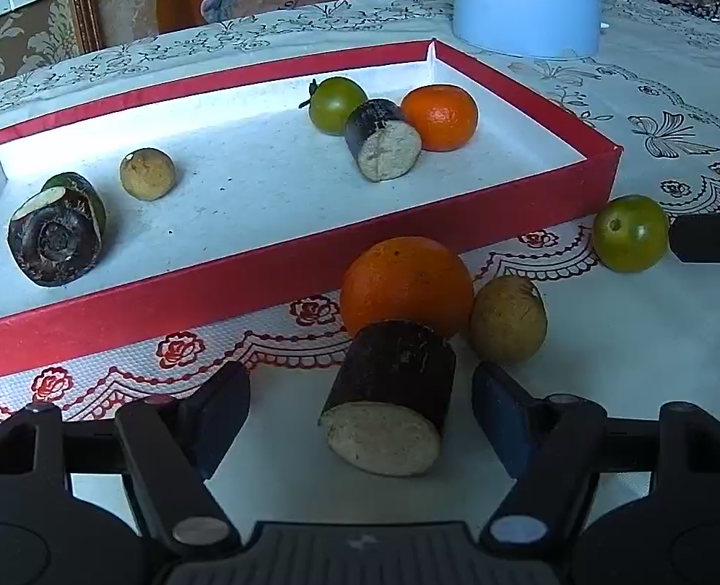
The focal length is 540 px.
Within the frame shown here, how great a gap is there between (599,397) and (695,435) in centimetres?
8.8

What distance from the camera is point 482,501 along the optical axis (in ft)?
0.466

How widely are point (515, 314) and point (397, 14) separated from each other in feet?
1.646

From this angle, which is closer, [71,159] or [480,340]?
[480,340]

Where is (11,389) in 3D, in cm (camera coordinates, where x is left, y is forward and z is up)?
(13.2, 17.4, -4.0)

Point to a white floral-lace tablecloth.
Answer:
[692, 340]

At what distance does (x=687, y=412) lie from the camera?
0.085 meters

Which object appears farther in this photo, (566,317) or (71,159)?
(71,159)

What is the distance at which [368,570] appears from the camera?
56 mm

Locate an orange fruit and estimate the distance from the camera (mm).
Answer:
[404,282], 161 mm

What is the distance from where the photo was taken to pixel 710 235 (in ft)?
0.564

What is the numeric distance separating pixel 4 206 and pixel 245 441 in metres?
0.226

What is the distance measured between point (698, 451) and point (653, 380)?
0.098 meters

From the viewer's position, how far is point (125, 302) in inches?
6.76

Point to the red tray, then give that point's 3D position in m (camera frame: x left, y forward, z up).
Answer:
(252, 261), at (0.036, 0.180, 0.010)

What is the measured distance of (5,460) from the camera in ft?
0.255

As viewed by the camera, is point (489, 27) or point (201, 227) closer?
point (201, 227)

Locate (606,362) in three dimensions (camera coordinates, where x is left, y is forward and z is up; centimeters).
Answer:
(-8.7, 17.7, -2.6)

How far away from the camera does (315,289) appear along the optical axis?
8.07 inches

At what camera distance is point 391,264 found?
0.163 metres
